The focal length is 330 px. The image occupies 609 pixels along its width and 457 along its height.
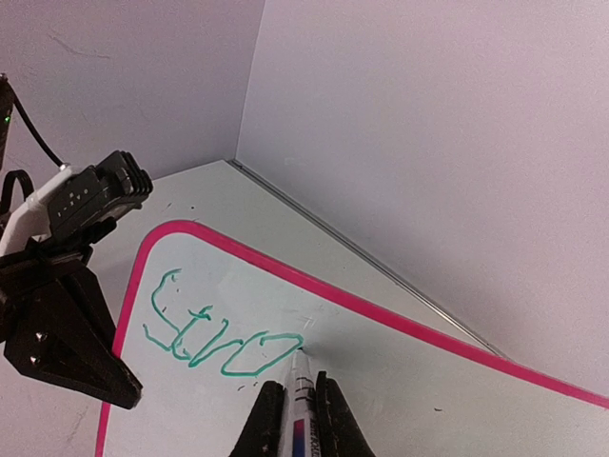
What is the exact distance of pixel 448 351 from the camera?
140 mm

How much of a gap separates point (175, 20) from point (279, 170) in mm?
390

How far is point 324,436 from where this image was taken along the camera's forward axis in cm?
6.6

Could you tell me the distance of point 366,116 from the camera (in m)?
0.538

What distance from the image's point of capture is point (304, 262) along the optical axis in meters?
0.540

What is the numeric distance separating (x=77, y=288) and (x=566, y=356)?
25.87 inches

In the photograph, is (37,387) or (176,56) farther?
(176,56)

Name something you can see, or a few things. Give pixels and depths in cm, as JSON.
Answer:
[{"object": "marker", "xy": [302, 375], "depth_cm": 9.5}]

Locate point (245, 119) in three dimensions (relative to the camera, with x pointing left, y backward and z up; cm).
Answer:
(12.6, -74.8, 26.1)

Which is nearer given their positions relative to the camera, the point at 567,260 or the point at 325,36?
the point at 567,260

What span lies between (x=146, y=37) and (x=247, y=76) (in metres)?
0.276

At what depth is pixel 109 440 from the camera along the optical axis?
15.9 centimetres

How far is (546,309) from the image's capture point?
41.3 cm

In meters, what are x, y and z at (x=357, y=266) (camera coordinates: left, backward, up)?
(-0.104, -0.564, -0.065)

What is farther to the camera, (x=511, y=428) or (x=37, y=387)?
(x=37, y=387)

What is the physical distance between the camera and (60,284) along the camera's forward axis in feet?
0.480

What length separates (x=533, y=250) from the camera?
0.410 meters

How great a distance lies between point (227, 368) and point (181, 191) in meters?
0.519
